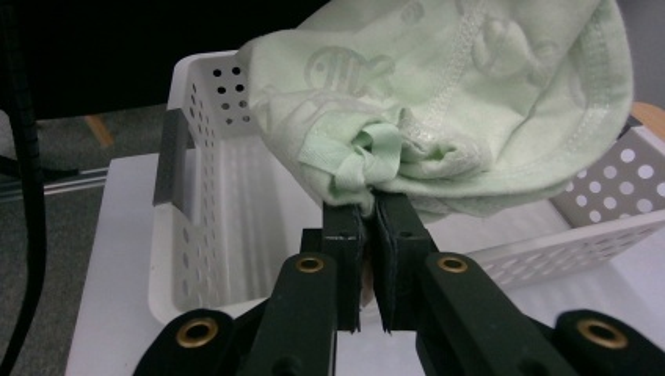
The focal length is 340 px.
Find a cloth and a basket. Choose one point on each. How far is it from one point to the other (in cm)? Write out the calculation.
Cloth: at (446, 101), depth ≈ 10.9 cm
Basket: at (236, 210), depth ≈ 26.7 cm
Offset in the image plane ≈ 12.1 cm
Depth offset = 26.7 - 10.9 = 15.8 cm
Total distance = √(offset in the image plane² + depth offset²) = √(12.1² + 15.8²) = 19.9 cm
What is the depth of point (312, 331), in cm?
5.3
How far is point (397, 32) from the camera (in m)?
0.113
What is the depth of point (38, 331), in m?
0.854
